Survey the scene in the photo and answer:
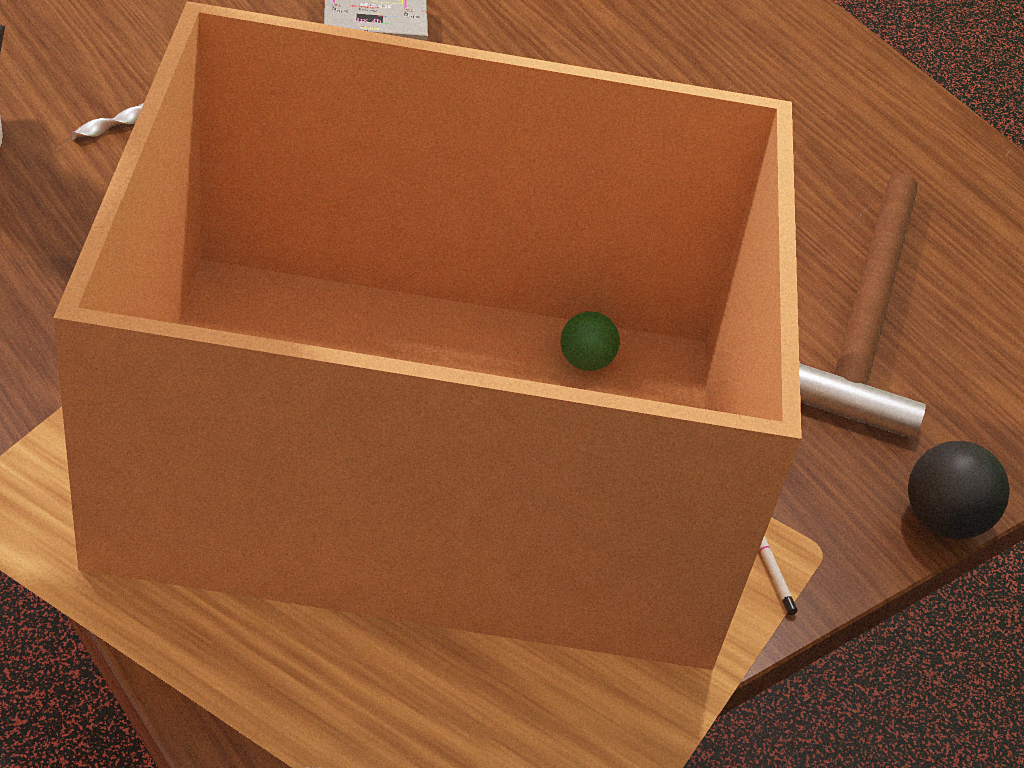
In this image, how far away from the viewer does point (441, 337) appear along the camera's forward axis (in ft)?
3.970

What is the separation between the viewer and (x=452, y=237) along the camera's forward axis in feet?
3.916

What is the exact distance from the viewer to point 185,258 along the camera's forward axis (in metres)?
1.170

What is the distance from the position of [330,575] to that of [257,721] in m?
0.097

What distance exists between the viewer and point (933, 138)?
57.54 inches

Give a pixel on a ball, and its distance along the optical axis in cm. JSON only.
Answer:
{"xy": [958, 489], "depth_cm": 109.9}

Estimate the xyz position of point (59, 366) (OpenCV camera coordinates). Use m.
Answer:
(-0.245, -0.009, 0.903)

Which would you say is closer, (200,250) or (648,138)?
(648,138)

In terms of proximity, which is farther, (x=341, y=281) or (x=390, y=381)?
(x=341, y=281)

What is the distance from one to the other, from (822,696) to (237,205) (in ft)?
3.383

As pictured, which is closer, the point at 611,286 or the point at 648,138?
the point at 648,138

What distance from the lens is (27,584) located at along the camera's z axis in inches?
40.24

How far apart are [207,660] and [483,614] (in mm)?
169

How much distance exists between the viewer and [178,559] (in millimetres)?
1017

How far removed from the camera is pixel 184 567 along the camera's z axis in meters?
1.022

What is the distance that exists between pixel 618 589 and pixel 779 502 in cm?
19.9

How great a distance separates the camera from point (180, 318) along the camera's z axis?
3.900ft

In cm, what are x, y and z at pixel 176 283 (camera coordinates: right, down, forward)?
(-23.2, -6.9, 115.2)
